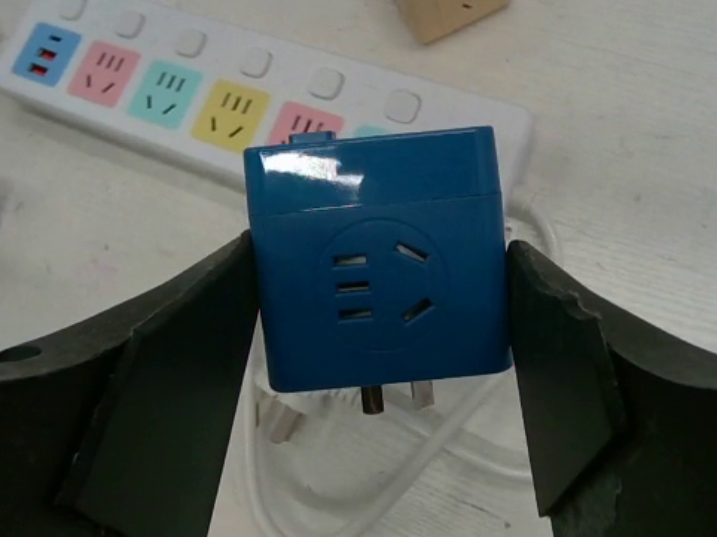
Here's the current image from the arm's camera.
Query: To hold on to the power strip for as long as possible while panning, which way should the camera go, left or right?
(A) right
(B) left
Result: B
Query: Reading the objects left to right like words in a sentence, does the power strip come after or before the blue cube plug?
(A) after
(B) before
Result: B
